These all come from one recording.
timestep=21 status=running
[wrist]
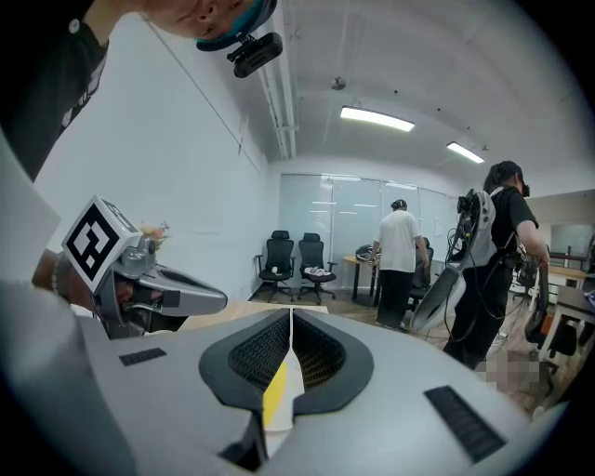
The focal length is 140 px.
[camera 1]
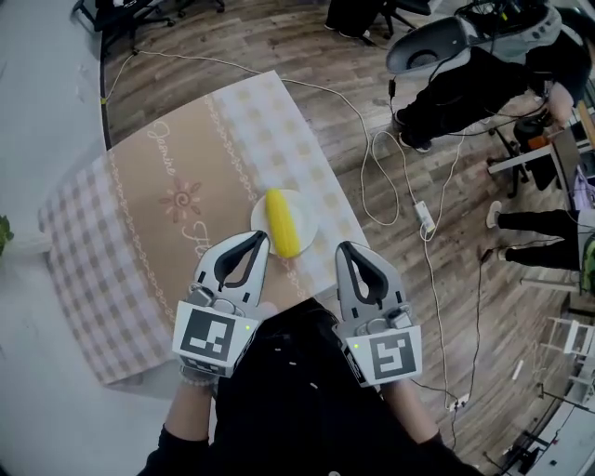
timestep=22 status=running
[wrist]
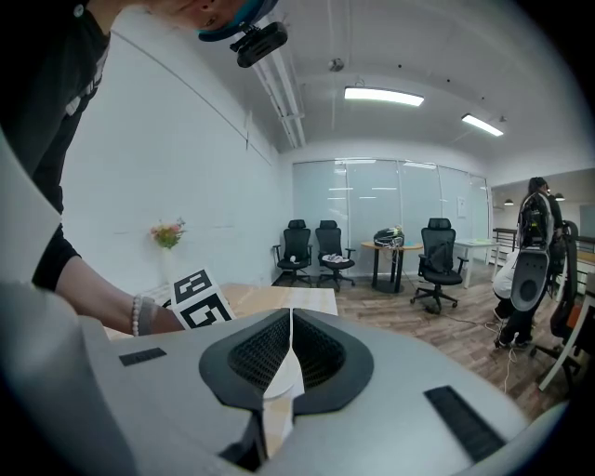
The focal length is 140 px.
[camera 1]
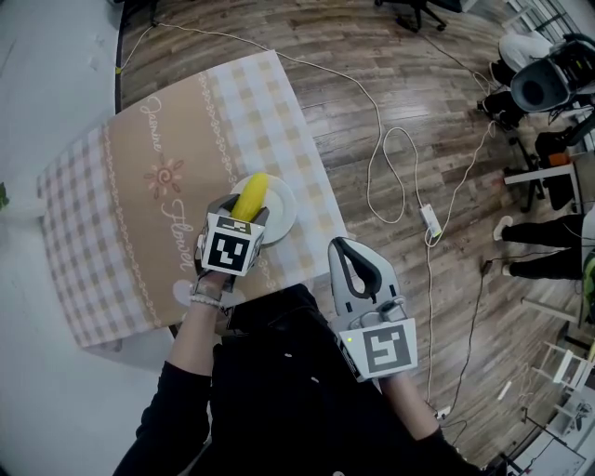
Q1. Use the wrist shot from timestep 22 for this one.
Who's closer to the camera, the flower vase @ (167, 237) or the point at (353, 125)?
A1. the flower vase @ (167, 237)

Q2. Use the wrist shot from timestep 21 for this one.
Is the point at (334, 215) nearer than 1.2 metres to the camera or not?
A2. nope

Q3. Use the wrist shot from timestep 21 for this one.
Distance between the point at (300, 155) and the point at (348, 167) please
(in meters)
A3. 0.95 metres

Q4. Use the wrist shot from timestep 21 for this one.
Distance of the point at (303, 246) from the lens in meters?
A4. 2.39 metres

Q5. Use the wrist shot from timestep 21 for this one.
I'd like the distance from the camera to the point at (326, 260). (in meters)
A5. 2.58 metres

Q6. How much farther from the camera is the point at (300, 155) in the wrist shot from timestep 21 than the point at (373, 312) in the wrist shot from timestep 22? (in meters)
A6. 1.10 metres

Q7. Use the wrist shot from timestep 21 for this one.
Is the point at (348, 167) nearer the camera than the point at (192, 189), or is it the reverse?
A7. the point at (192, 189)

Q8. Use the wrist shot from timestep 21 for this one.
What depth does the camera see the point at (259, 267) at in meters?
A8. 2.18 metres

